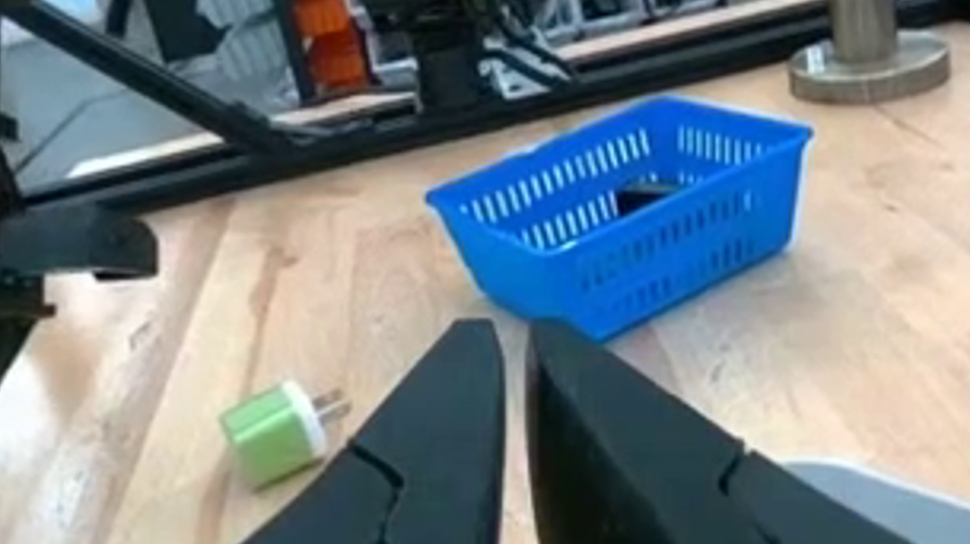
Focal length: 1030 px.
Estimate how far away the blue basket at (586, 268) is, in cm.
46.8
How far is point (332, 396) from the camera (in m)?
0.46
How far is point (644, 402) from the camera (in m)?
0.08
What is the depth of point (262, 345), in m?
0.53
